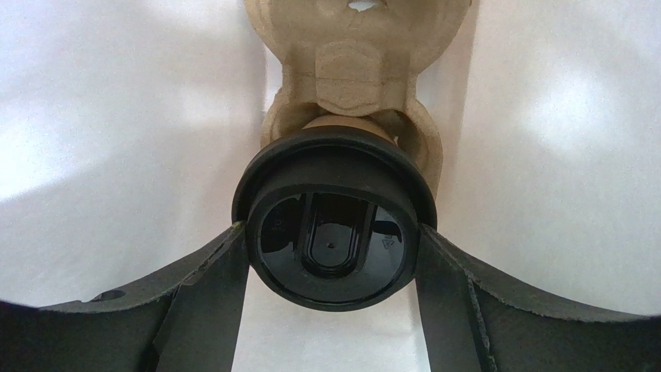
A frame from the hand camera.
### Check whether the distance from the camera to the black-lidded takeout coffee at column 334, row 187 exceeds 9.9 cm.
yes

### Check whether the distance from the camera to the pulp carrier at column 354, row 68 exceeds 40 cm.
no

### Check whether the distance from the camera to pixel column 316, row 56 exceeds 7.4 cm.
yes

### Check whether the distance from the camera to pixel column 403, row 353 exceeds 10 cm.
yes

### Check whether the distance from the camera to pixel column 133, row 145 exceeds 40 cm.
no

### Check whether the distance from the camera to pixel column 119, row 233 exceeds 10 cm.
yes

